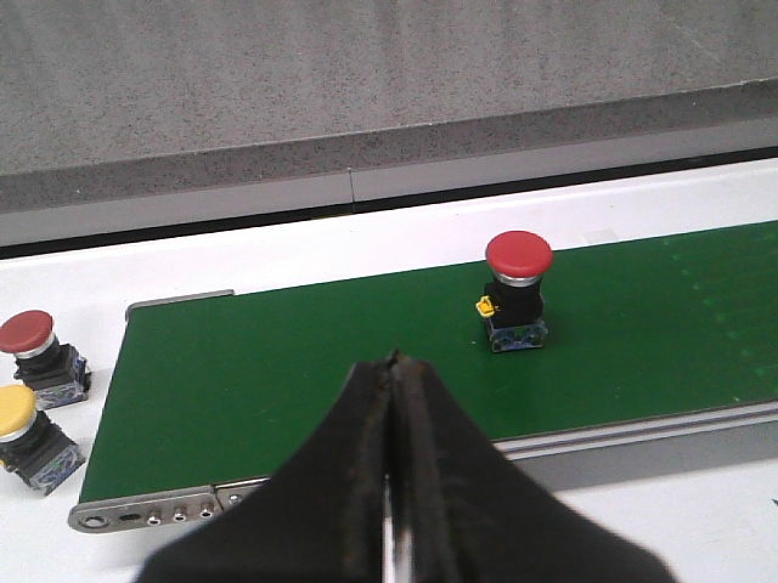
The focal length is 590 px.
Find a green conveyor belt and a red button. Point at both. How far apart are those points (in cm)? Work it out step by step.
Green conveyor belt: pixel (663, 322), depth ≈ 39.0 cm
Red button: pixel (517, 254), depth ≈ 35.6 cm
Difference in the image plane ≈ 11.1 cm
Depth difference = 39.0 - 35.6 = 3.4 cm
Distance = √(difference in the image plane² + depth difference²) = √(11.1² + 3.4²) = 11.6 cm
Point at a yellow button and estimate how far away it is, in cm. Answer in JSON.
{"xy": [17, 397], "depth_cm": 37.6}
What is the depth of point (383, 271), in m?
0.545
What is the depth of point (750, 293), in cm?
40.3
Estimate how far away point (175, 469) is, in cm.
34.0
